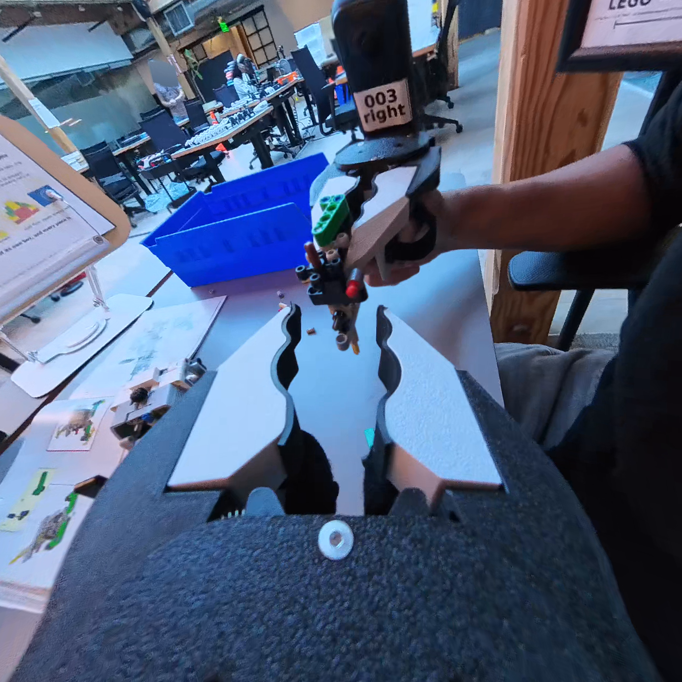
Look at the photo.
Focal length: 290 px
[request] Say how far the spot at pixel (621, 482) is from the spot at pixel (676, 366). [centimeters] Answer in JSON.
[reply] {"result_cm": 9.0}
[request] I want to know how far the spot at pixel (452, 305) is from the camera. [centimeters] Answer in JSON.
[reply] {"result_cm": 31.3}
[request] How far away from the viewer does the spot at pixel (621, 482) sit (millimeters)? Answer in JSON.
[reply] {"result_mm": 210}
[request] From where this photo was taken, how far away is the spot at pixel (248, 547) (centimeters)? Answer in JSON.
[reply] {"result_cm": 4.9}
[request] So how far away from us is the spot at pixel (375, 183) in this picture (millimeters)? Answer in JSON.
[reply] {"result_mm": 186}
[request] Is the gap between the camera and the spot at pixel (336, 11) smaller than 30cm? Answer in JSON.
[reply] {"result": true}
